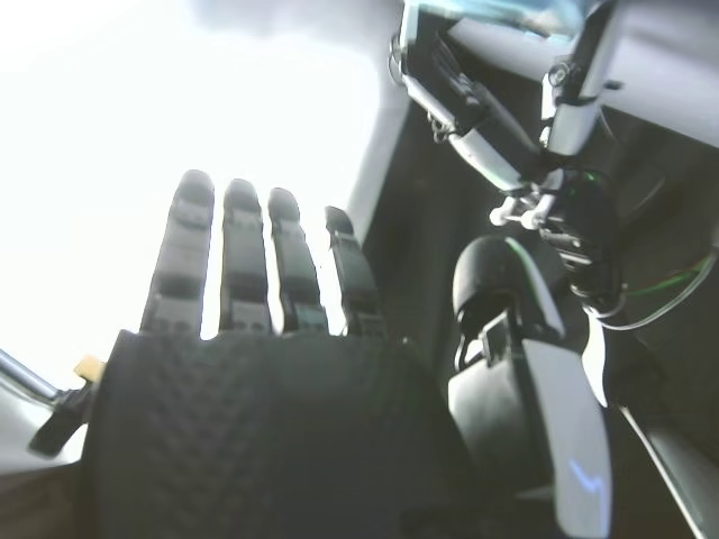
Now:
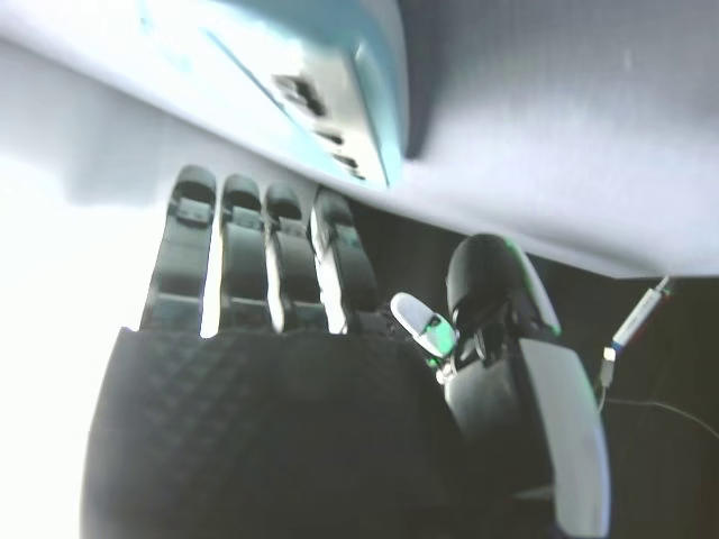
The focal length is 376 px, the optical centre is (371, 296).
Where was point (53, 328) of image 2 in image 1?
[182, 160]
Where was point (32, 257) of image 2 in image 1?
[164, 85]
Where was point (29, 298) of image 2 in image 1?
[163, 126]
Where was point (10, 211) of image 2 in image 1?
[145, 32]
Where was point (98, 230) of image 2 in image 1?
[221, 63]
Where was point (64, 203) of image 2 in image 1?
[191, 29]
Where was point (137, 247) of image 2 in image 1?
[255, 87]
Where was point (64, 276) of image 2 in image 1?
[191, 109]
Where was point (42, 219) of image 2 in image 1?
[172, 44]
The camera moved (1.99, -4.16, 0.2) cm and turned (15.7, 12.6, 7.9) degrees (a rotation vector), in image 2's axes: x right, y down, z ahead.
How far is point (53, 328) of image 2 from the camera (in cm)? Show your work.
In image 1: (182, 160)
Lens distortion: too large to triangulate
Estimated depth ~ 40.4 cm
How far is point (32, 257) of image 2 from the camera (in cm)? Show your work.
In image 1: (164, 85)
Lens distortion: too large to triangulate
Estimated depth ~ 37.0 cm
